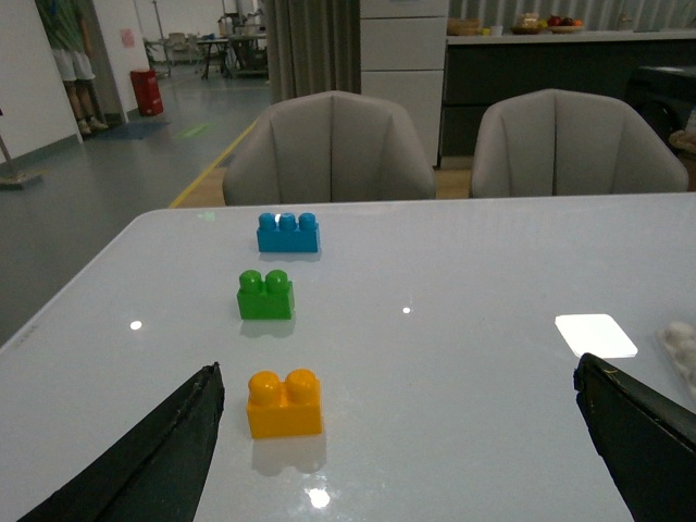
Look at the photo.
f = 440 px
Measured along the approach axis, the fingertips are short of the yellow block at (284, 404) by 7.4 inches.
Relative to my fingers, the yellow block at (284, 404) is on my left.
